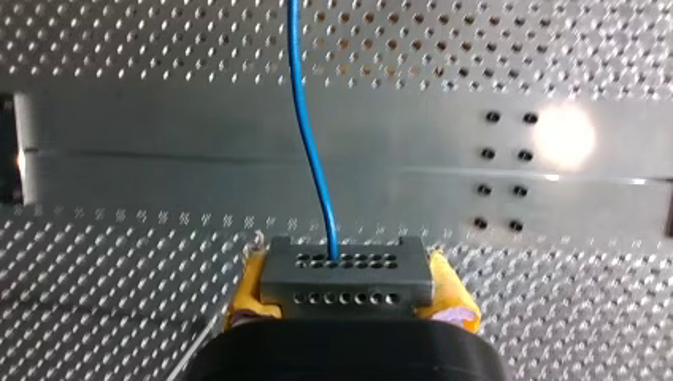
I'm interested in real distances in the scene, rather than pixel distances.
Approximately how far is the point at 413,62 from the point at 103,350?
399 millimetres

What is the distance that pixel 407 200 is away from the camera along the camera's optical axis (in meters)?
0.420

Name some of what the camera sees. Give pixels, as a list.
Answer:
- cable (310,143)
- grey connector (346,278)

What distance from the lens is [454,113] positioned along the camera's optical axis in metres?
0.401

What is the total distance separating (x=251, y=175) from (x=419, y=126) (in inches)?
6.03

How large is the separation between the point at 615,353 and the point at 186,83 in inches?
17.76

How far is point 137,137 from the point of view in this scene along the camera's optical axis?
0.425 m

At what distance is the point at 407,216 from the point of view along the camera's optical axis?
0.423 meters

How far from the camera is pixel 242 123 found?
41.6 cm

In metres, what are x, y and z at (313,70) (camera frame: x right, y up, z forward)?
(-0.021, 0.112, 0.403)

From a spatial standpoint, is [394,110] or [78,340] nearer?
[394,110]

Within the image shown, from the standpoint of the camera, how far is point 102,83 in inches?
16.45

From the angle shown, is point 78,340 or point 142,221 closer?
point 142,221

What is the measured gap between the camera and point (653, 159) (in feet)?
1.303

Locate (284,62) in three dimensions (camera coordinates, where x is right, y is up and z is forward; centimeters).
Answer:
(-4.5, 11.9, 40.2)

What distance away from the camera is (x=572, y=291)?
426 mm

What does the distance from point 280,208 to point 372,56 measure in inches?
6.05
